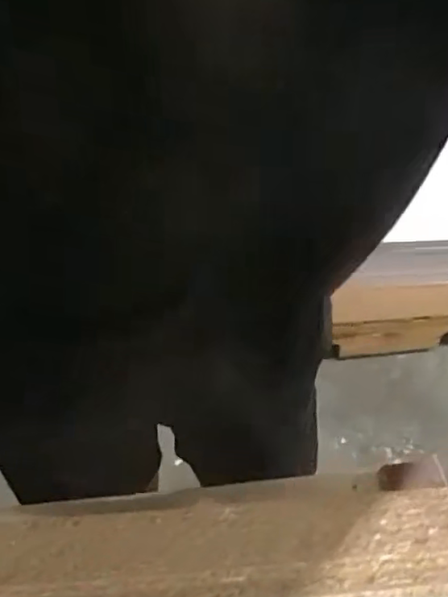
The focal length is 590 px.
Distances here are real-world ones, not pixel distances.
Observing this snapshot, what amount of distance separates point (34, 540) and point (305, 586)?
0.26 metres

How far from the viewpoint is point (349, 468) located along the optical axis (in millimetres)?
1494

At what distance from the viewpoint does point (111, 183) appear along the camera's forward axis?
66.4cm

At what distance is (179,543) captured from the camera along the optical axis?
0.53 m

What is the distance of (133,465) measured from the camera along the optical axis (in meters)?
0.83

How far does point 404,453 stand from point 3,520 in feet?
4.01

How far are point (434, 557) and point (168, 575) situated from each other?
0.25m

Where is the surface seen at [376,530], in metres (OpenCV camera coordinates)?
(0.147, 0.223, 0.526)

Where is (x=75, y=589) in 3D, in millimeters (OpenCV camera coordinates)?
(-135, 261, 502)

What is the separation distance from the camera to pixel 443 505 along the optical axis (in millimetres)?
544

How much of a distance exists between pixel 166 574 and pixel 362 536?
18.8cm

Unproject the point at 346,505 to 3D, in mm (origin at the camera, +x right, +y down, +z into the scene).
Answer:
(122, 206, 552)

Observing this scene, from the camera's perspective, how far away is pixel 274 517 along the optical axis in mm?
547

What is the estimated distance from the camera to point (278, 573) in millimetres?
504

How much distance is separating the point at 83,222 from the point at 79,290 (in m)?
0.07

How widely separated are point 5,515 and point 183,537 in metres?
0.17

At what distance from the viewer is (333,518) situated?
0.54 metres

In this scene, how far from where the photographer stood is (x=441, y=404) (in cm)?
173.8
